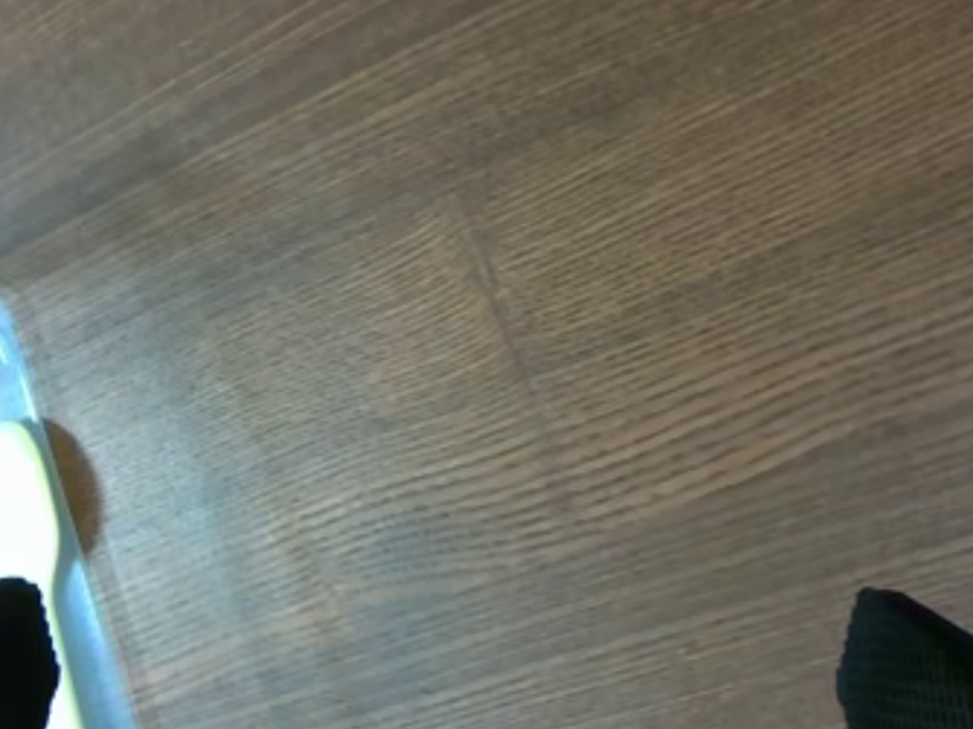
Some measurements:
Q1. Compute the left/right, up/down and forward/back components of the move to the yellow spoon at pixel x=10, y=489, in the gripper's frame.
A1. Left: 5.5 inches / down: 4.5 inches / forward: 6.9 inches.

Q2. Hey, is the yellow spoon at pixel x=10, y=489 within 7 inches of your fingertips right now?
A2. No.

